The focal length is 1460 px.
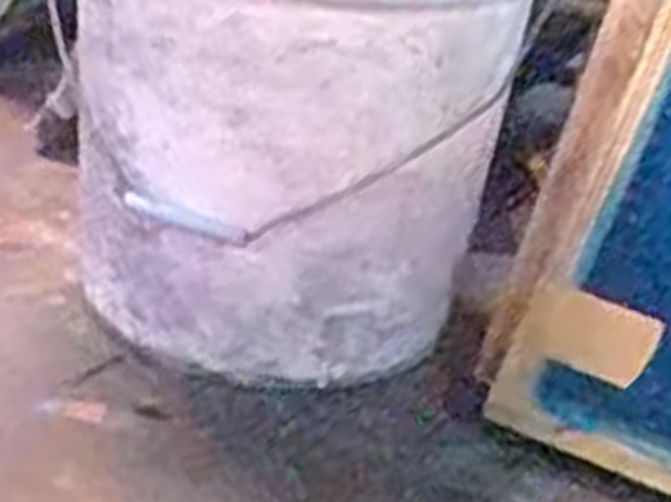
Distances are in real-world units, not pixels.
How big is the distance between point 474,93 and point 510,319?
6.15 inches

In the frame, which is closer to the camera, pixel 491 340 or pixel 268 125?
pixel 268 125

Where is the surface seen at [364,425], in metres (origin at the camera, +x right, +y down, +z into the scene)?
(0.018, 0.109, 0.918)

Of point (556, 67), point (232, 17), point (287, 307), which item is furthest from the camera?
point (556, 67)

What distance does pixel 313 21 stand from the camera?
79.8 cm

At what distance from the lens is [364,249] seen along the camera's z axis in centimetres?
87.3

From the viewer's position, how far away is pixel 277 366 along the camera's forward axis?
2.983ft

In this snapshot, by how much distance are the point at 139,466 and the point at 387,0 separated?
0.989 feet

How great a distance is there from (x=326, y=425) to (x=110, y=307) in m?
0.16

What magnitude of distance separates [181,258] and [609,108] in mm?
287

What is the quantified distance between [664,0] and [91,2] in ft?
1.19

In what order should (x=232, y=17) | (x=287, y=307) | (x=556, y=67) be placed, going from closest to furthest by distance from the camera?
(x=232, y=17) → (x=287, y=307) → (x=556, y=67)

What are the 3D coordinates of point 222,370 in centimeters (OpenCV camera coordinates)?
(-7.1, 7.5, 92.4)

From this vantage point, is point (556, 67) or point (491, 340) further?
point (556, 67)

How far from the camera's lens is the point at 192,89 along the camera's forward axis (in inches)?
32.33

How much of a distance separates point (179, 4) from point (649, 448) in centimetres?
37.2

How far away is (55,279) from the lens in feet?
3.25

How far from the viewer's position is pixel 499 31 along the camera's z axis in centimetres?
83.6

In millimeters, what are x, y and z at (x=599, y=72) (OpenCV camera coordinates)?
(169, -114, 929)

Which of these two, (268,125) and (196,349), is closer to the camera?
(268,125)

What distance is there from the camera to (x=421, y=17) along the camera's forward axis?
81.3cm

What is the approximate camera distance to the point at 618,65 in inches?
36.30

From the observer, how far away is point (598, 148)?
92.5cm
